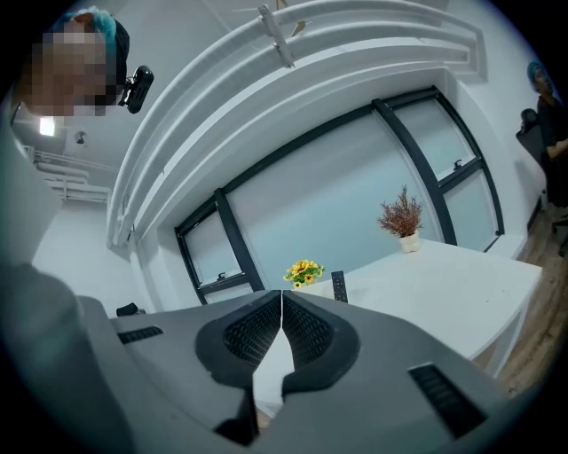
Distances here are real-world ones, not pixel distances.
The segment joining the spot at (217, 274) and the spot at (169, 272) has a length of 0.61 m.
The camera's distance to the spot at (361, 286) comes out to 0.46 m.
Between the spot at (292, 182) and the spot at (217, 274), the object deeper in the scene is the spot at (217, 274).
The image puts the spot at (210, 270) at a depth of 1.39 m.
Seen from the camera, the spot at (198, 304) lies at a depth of 1.35 m.
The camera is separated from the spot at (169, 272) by 1.23 m.
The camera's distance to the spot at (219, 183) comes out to 1.16 m.
